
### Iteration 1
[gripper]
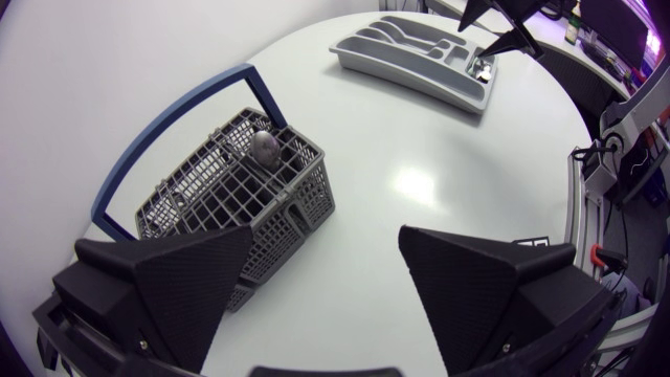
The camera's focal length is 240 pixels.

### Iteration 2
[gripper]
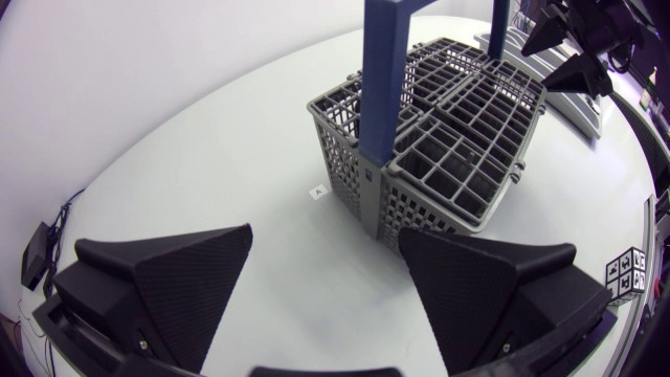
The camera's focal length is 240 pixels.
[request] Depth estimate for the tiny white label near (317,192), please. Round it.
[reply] approximately 0.27 meters
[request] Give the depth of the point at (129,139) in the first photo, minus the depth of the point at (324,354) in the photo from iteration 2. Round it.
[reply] 0.30 meters
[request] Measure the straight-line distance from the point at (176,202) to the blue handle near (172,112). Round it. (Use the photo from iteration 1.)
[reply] approximately 0.12 meters
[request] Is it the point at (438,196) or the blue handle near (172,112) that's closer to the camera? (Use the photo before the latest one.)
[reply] the blue handle near (172,112)
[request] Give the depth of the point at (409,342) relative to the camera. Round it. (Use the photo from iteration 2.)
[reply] approximately 0.16 meters
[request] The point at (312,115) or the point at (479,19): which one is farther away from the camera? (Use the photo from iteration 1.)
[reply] the point at (479,19)
